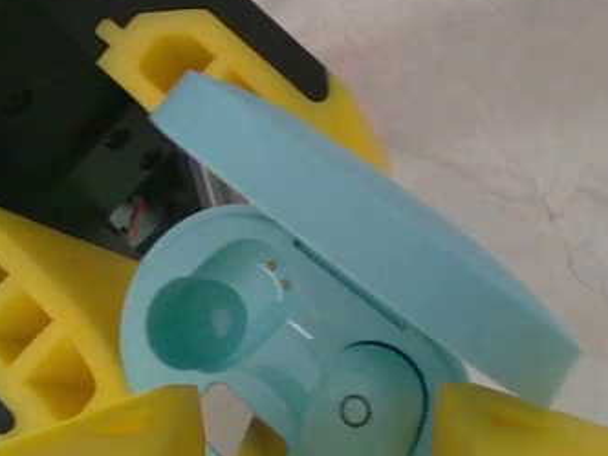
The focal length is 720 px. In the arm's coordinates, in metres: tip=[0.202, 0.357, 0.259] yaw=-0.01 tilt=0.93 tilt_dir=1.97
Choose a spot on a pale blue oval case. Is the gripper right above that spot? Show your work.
Pale blue oval case: at (328, 299)
Where the gripper would land: (326, 422)
Gap right in the picture ~ -0.001 m
Gap up in the picture ~ 0.017 m
Picture right, in the arm's axes = (cos(yaw), sin(yaw)) = (cos(-0.01), sin(-0.01)) = (1.000, -0.010)
Picture up, in the arm's axes = (-sin(yaw), cos(yaw)) = (0.010, 1.000)
Move = gap right * picture right + gap up * picture up = -0.001 * (1.000, -0.010) + 0.017 * (0.010, 1.000) = (-0.001, 0.017) m
Goal = tip + move = (0.202, 0.357) + (-0.001, 0.017) = (0.201, 0.374) m
Length of the move = sqrt((-0.001)**2 + 0.017**2) = 0.017 m
Lined up (within 0.02 m)? 0.017 < 0.02, so yes
